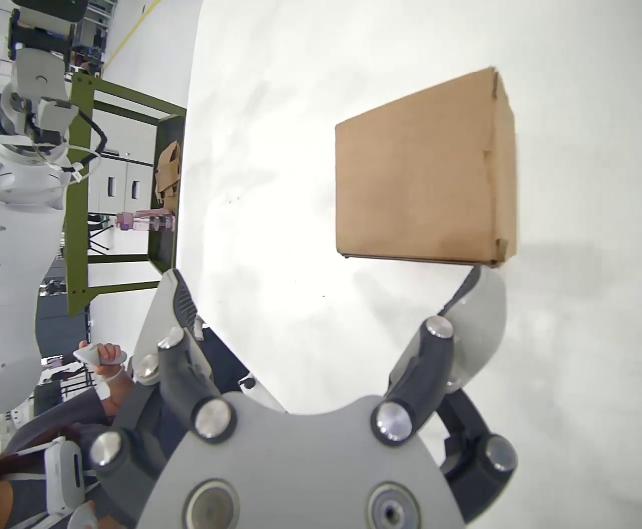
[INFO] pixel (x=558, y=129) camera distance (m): 0.129
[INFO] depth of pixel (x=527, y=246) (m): 0.145
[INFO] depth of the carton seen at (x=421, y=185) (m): 0.115
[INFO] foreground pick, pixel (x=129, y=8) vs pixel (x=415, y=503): pixel (x=415, y=503)
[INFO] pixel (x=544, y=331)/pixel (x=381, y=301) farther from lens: pixel (x=381, y=301)
